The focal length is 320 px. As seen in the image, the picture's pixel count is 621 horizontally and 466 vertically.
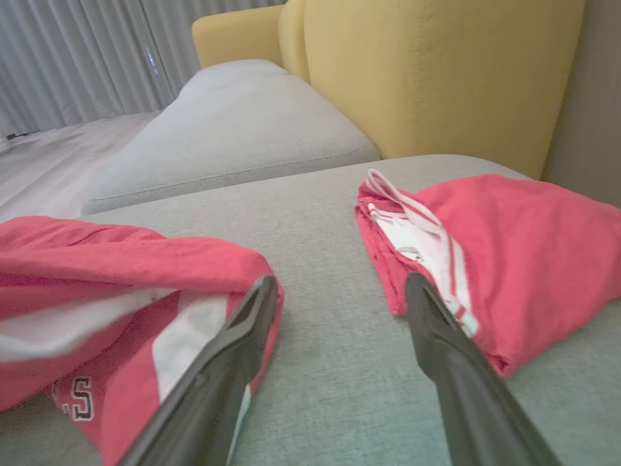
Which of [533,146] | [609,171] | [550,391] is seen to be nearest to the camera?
[550,391]

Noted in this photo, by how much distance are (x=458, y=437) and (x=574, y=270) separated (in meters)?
0.16

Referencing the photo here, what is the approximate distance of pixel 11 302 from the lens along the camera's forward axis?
0.499 feet

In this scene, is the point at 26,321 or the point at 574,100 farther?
the point at 574,100

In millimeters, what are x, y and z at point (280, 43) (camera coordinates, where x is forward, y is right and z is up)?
(2282, -199, 1283)

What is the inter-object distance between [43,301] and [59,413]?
6.2 centimetres

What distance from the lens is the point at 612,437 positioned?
0.12m

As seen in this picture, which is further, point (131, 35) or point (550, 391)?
point (131, 35)

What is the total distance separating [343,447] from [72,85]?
4.03 meters

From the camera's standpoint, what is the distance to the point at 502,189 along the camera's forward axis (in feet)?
0.79

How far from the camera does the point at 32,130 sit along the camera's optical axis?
3.28 m

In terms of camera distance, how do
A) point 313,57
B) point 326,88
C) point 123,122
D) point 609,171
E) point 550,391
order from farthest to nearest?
point 123,122
point 313,57
point 326,88
point 609,171
point 550,391

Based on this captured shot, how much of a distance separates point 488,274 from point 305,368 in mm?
114

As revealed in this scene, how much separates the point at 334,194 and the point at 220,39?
2637mm

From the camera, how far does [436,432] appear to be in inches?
5.22

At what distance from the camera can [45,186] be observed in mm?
1796

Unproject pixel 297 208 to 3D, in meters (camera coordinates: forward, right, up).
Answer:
(0.320, -0.013, 0.024)

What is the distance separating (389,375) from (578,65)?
646 mm

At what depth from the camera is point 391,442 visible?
13.1 cm

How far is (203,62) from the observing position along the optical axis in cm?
257.5

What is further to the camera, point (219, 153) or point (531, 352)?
point (219, 153)

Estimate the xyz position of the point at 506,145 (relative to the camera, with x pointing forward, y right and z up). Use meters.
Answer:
(0.558, 0.352, 0.159)

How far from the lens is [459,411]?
6.4 cm
